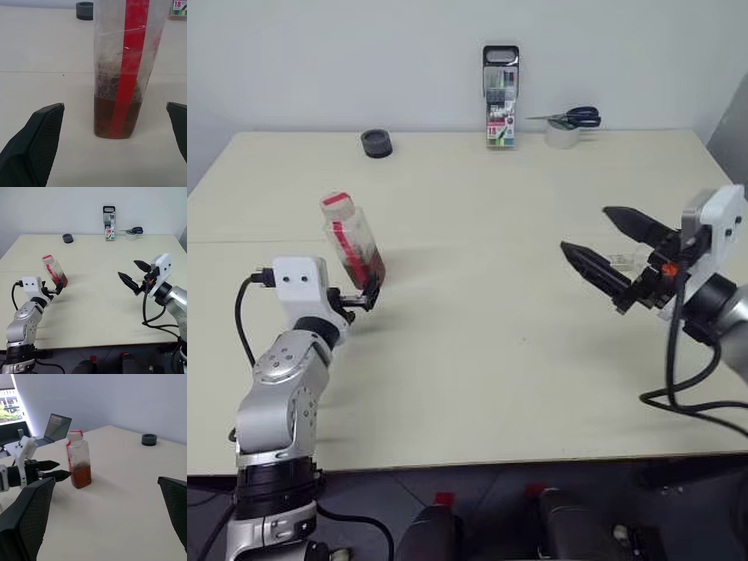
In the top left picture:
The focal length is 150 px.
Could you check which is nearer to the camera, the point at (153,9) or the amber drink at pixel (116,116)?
The point at (153,9)
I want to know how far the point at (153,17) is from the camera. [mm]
90 millimeters
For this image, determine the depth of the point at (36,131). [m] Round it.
0.07 meters
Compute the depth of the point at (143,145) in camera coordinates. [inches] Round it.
6 inches
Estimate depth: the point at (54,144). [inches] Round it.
3 inches
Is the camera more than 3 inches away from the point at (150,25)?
Yes
